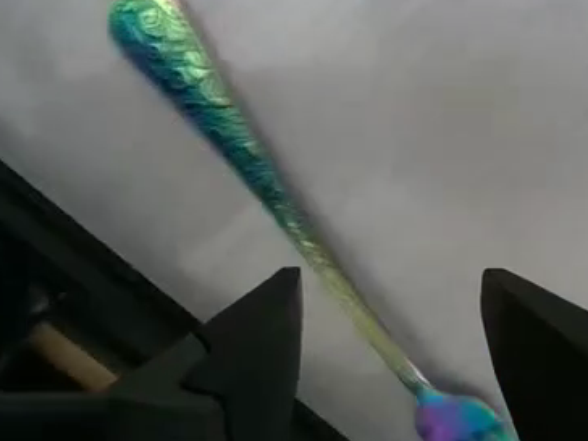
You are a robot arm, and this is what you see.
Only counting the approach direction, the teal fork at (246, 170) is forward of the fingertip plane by 5.3 cm.
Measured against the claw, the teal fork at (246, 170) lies left.
